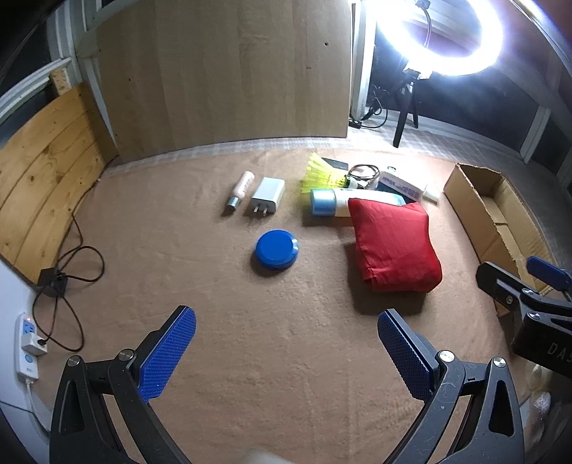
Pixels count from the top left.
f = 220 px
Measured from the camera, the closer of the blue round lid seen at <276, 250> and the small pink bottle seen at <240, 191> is the blue round lid.
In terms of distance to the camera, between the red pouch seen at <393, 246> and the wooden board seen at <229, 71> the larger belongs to the wooden board.
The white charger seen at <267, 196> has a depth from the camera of 11.3 inches.
